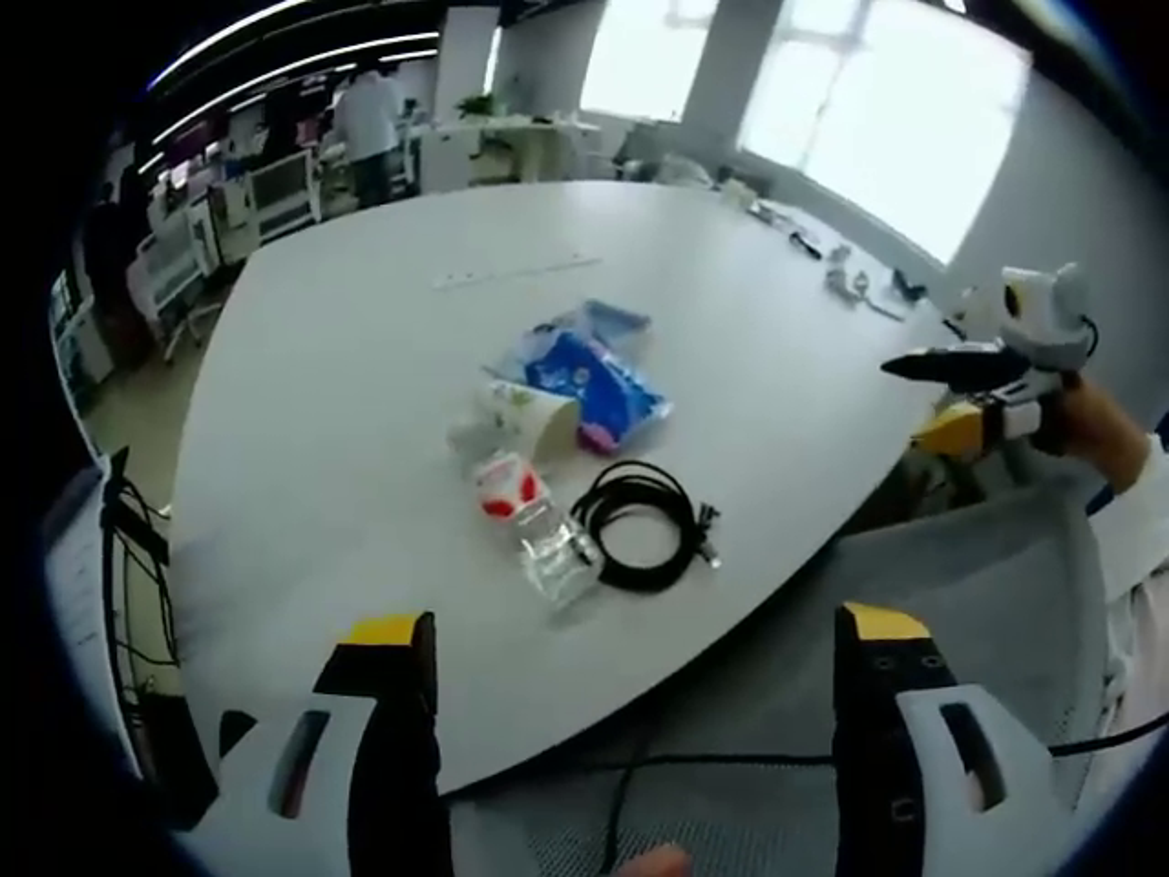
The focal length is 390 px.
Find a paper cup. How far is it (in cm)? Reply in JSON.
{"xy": [537, 419], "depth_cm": 30.9}
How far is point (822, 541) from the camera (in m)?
0.36
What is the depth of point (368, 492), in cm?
29.8
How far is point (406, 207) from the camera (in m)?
0.73
